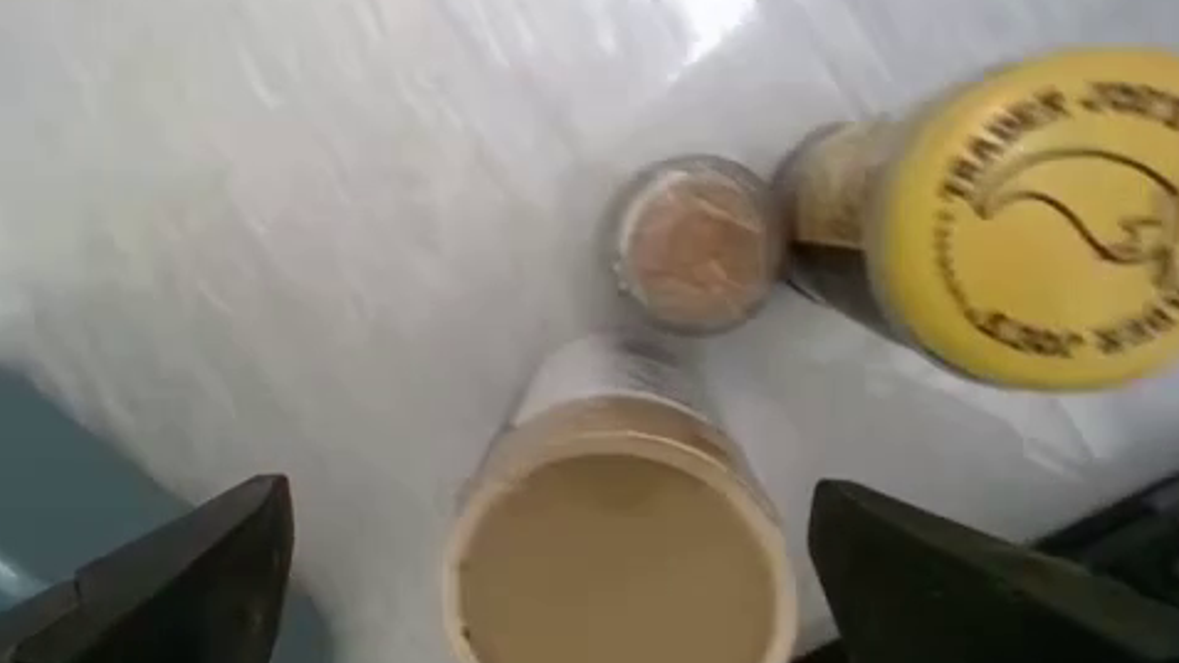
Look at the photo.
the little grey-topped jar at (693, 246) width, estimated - 37 millimeters
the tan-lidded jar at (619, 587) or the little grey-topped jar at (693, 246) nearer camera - the tan-lidded jar
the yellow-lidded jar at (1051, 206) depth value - 111 millimeters
